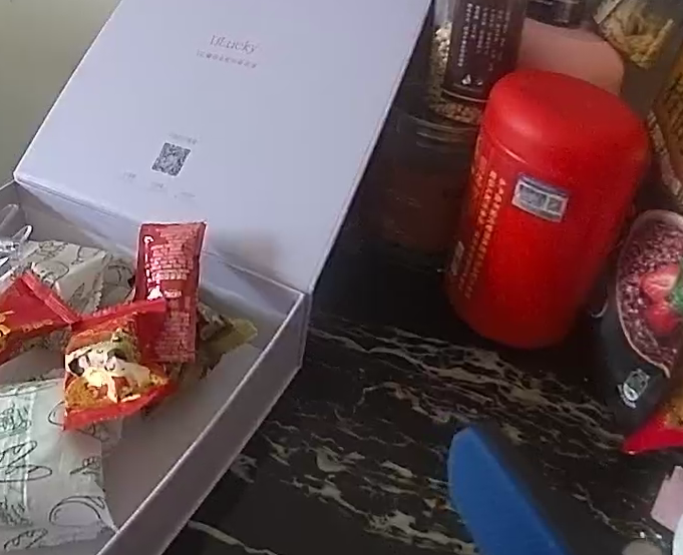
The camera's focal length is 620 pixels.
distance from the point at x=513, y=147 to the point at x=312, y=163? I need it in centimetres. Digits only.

11.3

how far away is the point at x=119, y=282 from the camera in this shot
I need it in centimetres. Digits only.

34.2

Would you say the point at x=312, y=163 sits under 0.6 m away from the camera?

yes

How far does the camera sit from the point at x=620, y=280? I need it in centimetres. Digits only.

36.0

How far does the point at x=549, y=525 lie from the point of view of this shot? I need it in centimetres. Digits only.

8.5

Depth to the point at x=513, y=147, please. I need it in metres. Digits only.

0.323

